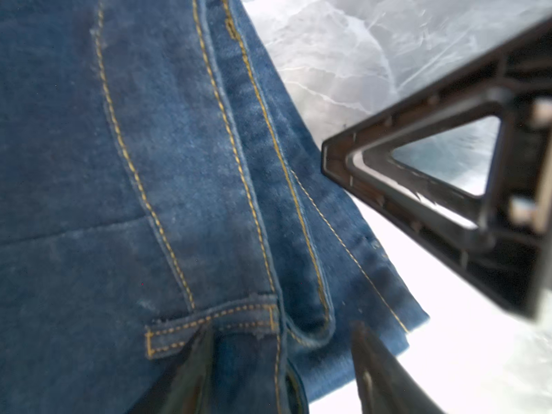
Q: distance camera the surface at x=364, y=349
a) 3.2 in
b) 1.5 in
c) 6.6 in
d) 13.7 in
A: a)
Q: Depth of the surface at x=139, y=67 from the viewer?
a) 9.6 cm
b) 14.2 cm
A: a)
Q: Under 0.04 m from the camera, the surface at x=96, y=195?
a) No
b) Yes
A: a)
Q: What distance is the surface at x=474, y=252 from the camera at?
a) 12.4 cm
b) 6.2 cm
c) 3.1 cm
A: b)
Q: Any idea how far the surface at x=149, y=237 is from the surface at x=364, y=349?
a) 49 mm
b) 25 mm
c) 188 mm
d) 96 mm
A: d)
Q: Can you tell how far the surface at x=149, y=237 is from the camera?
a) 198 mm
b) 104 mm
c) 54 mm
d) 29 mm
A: b)
